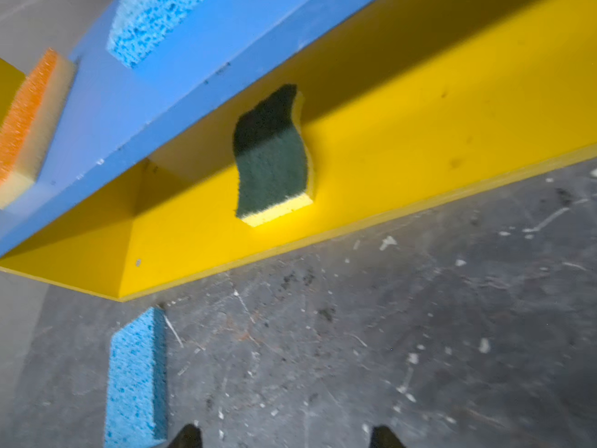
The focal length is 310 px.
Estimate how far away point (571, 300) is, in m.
0.150
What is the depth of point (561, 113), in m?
0.167
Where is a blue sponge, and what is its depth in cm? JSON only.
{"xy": [136, 429], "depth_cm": 28.1}
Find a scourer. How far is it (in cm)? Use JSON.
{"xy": [273, 161], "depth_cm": 25.0}
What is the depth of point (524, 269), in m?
0.164
